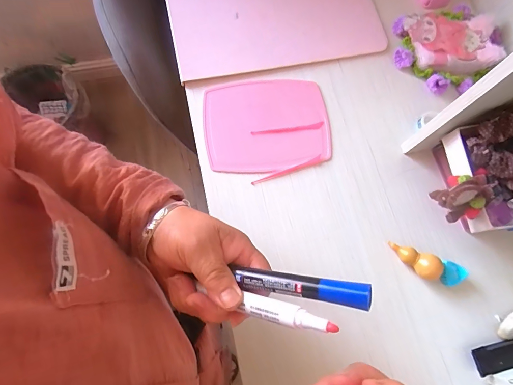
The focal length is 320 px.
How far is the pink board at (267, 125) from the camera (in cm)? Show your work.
Endpoints: (204, 132), (330, 132)
True span ≈ 17.8 cm
Apparent span = 330 - 204 = 126 px
Depth = focal length · true span / apparent span = 320 · 17.8 / 126 = 45.2 cm
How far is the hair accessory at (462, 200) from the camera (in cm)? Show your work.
Endpoints: (439, 205), (486, 176)
True span ≈ 6.0 cm
Apparent span = √((486 - 439)² + (205 - 176)²) = 55 px
Depth = focal length · true span / apparent span = 320 · 6.0 / 55 = 34.9 cm
